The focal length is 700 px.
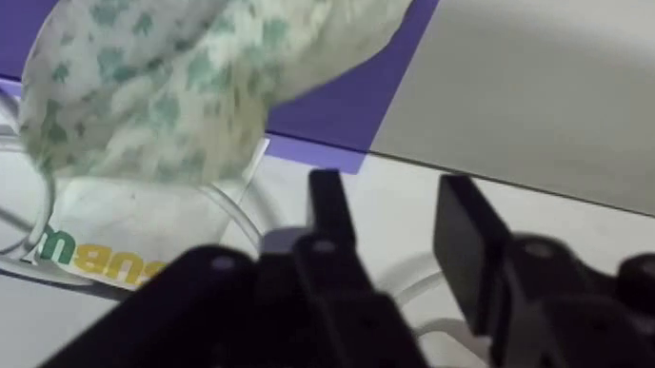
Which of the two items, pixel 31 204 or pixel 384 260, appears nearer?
pixel 31 204

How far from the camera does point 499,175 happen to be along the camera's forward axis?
51.4 centimetres

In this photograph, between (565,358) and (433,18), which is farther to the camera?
(433,18)

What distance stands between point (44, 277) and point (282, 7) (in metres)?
0.277

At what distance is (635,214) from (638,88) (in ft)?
0.372

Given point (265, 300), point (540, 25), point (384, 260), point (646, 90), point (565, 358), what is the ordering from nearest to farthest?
point (565, 358) < point (265, 300) < point (540, 25) < point (646, 90) < point (384, 260)

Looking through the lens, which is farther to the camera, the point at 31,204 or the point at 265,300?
the point at 31,204

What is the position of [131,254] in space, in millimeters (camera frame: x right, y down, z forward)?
(-140, 50, 493)

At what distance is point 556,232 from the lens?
553 mm

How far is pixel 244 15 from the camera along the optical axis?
35.1 cm

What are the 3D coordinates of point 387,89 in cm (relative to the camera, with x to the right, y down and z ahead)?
(3.9, -6.2, 45.8)

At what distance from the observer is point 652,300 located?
0.403 ft

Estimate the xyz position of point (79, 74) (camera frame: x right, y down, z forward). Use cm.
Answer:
(-13.9, -6.1, 37.9)

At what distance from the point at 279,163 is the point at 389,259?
0.414 ft

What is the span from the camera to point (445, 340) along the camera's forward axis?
58.7 centimetres

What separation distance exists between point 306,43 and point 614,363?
0.967 feet

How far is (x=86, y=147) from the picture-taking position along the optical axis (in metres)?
0.380

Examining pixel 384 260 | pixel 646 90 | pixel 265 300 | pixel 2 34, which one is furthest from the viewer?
pixel 384 260

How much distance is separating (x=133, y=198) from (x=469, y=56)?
24.2 cm

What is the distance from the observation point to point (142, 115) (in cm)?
36.9

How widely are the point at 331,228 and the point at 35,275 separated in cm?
41.2

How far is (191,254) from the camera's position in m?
0.121

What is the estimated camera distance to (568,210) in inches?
21.31
